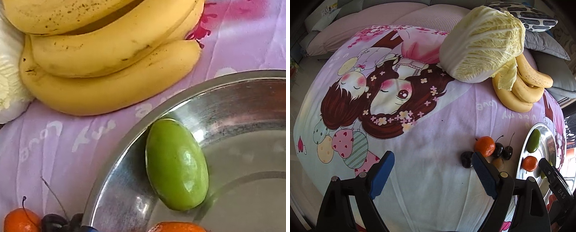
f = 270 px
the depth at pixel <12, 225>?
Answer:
18.9cm.
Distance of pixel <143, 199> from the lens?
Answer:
17.7cm.
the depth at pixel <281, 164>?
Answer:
15.9cm.
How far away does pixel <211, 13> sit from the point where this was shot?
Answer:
26.2cm.
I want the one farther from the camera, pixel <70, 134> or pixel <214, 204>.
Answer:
Pixel <70, 134>.
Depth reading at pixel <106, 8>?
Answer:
19.6cm.
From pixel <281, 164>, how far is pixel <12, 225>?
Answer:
21.3cm.
